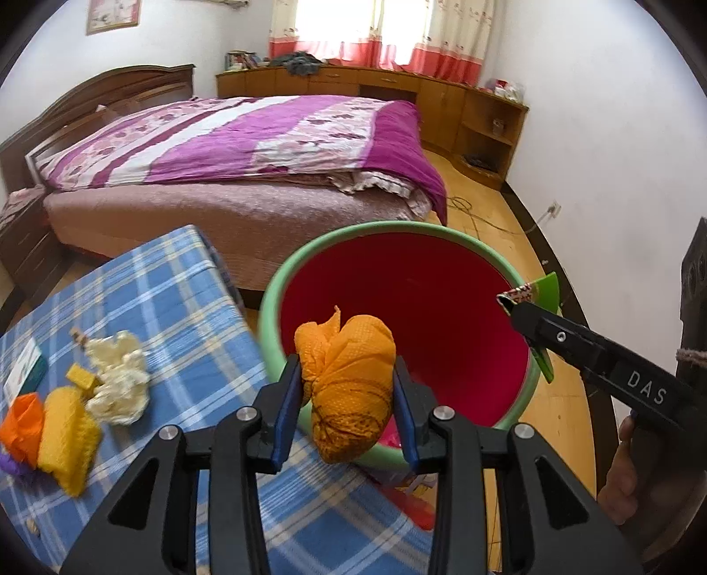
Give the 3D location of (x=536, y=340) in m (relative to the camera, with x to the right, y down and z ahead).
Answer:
(0.104, 0.027, 0.124)

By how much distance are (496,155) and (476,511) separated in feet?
8.652

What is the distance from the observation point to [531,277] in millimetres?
1203

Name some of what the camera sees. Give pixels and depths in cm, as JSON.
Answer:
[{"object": "bin", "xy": [283, 283], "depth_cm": 21.7}, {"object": "table", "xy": [185, 283], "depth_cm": 25.1}]

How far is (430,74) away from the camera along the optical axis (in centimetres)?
215.3

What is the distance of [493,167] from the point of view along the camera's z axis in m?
2.013

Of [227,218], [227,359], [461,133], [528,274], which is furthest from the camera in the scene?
[461,133]

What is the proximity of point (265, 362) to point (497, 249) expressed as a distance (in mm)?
1481

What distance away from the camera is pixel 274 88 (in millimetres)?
2241

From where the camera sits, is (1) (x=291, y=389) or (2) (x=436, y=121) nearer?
(1) (x=291, y=389)

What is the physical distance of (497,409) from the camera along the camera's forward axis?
19.8 cm

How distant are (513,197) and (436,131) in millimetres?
1076

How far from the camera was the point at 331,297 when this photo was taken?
305 millimetres

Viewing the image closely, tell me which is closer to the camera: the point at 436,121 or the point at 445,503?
the point at 445,503

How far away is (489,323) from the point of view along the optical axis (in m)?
0.274

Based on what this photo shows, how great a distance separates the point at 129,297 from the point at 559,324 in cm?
37.3

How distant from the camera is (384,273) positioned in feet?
1.056

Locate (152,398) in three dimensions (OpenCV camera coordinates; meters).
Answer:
(-0.158, 0.084, 0.162)
